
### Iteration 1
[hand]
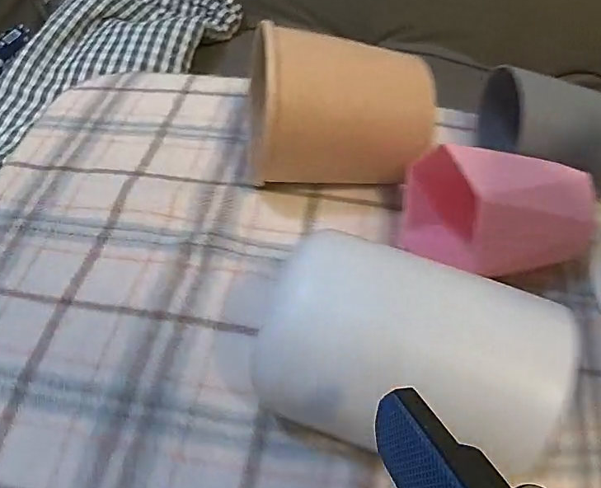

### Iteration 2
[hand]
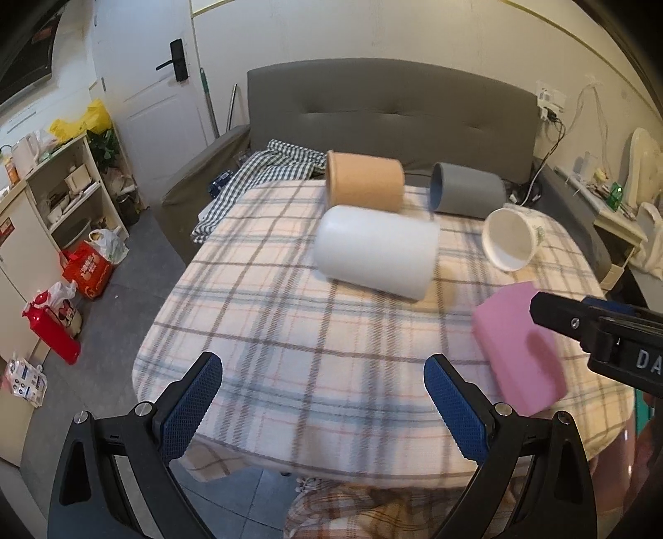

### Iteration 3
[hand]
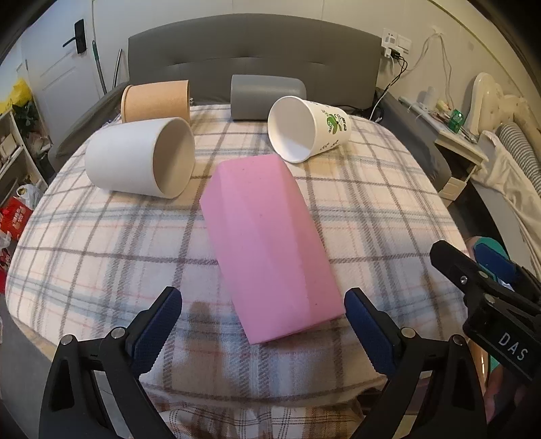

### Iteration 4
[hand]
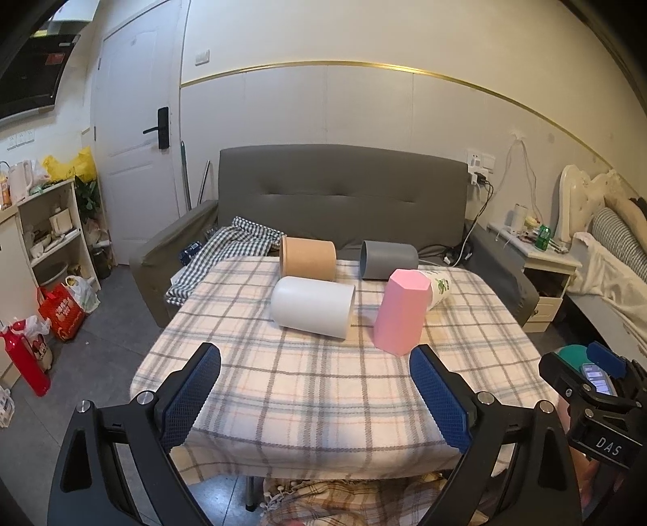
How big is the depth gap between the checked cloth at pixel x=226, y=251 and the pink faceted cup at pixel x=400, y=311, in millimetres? Approx. 622 millimeters.
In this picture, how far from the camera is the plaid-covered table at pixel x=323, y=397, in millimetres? Approx. 245 millimeters.
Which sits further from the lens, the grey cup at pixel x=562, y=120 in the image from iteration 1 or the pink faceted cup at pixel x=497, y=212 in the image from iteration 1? The grey cup.
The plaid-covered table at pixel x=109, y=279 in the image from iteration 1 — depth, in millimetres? Approx. 226 millimeters.
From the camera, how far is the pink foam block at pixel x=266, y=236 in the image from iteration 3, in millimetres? Approx. 104 millimeters.
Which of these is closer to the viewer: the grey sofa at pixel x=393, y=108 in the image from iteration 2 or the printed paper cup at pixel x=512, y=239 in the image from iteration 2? The printed paper cup.
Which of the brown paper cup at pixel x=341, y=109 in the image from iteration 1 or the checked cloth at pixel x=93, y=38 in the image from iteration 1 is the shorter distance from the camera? The brown paper cup.
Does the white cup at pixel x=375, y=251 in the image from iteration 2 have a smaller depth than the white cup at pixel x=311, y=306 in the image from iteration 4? Yes.
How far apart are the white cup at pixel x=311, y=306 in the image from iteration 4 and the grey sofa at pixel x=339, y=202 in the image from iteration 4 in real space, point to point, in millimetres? Approx. 822 millimeters.
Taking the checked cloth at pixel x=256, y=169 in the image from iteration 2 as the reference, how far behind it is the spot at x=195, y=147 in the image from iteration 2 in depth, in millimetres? Approx. 369 millimeters.
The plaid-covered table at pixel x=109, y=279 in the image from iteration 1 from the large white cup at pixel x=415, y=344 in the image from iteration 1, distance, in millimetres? Approx. 145 millimeters.
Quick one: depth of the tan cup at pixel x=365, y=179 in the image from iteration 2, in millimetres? Approx. 270 millimeters.
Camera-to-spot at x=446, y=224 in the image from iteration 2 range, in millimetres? Approx. 308 millimeters.
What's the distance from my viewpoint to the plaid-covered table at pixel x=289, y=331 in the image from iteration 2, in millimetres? Approx. 215 millimeters.
